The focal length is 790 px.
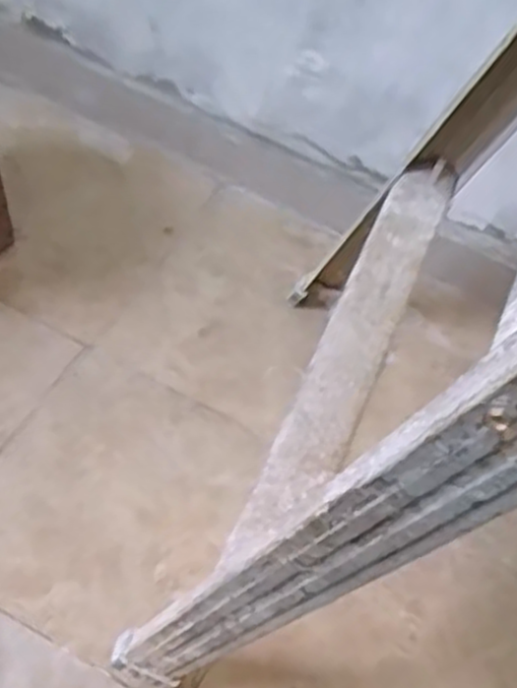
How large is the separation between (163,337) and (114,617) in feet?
1.056

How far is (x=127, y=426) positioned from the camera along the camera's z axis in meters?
0.826

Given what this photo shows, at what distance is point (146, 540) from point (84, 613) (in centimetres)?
9.2

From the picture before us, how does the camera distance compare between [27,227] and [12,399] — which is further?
[27,227]

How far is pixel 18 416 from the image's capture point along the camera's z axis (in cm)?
81.6

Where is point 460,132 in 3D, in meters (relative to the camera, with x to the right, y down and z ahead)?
(0.167, -0.171, 0.721)

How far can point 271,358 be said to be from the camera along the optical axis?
889 mm

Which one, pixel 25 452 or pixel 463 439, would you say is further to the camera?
pixel 25 452

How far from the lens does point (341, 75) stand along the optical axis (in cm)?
89.5

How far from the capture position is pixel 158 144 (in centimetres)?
104.0

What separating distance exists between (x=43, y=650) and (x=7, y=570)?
0.087 meters

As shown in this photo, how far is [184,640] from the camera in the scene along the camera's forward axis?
0.572 m

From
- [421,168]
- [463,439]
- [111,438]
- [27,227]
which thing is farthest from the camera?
[27,227]

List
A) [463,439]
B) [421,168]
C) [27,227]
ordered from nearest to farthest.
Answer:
1. [463,439]
2. [421,168]
3. [27,227]

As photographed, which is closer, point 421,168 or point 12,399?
point 421,168

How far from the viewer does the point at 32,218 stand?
3.186 ft

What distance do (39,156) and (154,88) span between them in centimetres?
16.3

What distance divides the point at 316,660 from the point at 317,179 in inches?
21.88

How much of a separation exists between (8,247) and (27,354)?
14.7 centimetres

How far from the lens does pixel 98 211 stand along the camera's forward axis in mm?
992

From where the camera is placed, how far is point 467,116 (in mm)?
708

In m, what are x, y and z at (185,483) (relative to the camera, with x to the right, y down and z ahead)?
(-0.075, 0.144, 0.791)

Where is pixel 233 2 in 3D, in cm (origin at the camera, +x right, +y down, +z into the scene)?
(-3.0, -35.1, 91.3)
